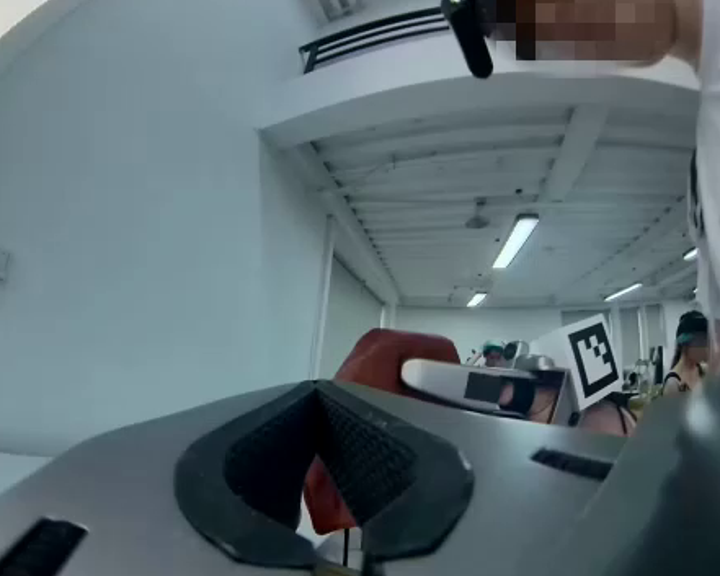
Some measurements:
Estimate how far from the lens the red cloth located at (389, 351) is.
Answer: 0.21 meters
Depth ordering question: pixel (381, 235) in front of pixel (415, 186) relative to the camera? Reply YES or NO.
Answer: NO
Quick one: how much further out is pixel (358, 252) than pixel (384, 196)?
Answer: 0.71 meters
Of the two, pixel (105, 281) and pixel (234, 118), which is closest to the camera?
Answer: pixel (105, 281)
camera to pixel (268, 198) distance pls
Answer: 1.33 meters
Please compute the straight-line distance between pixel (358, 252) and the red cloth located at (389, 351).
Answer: 2.85 meters
